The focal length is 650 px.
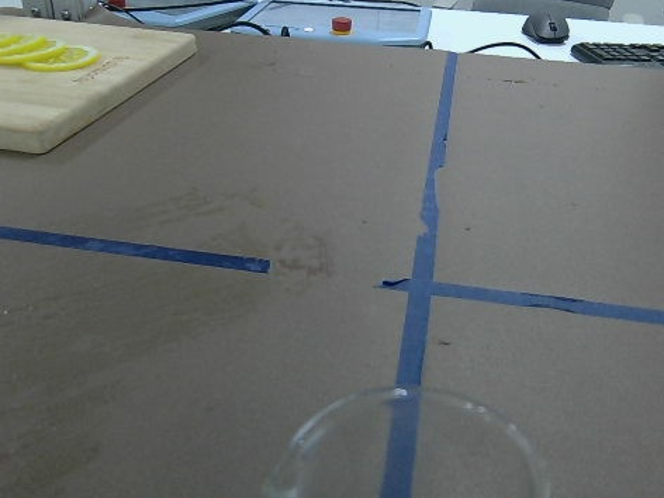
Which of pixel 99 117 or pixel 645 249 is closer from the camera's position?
pixel 645 249

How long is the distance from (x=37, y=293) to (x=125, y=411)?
8.7 cm

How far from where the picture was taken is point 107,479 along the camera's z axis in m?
0.207

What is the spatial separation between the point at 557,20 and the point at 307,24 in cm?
43.5

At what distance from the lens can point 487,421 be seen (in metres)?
0.228

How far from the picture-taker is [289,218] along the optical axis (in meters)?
0.346

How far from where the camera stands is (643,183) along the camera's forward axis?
0.395 meters

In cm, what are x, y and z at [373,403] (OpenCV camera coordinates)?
(1.5, 5.5, 23.4)

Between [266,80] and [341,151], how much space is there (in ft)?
0.481

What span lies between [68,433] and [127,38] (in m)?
0.430

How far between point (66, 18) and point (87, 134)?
0.287 meters

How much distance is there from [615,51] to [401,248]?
2.641ft

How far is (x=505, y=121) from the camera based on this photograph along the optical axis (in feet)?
1.558

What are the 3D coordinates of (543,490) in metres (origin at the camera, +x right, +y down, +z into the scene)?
(0.066, 0.075, 0.205)

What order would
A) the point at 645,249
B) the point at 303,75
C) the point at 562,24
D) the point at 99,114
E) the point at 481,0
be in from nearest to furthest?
the point at 645,249 < the point at 99,114 < the point at 303,75 < the point at 562,24 < the point at 481,0

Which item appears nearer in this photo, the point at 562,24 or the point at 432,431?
the point at 432,431

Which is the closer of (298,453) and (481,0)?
(298,453)

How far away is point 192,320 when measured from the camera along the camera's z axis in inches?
10.74

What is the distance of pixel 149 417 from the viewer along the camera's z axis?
0.749 ft

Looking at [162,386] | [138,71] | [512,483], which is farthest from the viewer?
[138,71]

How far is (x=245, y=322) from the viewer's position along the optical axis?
27.3cm

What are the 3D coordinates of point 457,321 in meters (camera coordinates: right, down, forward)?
(0.054, 0.031, 0.278)

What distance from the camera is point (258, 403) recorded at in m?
0.235
